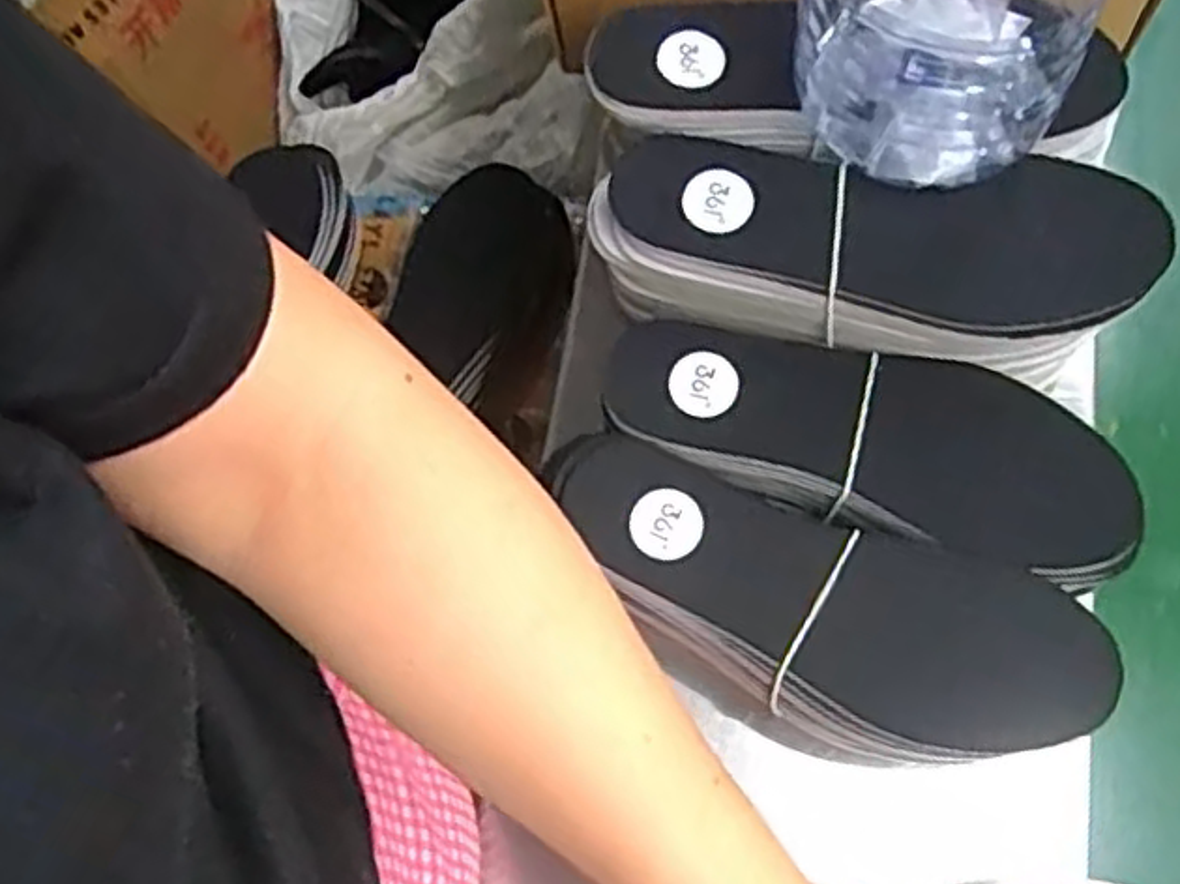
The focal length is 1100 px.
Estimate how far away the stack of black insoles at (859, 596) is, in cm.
42.1
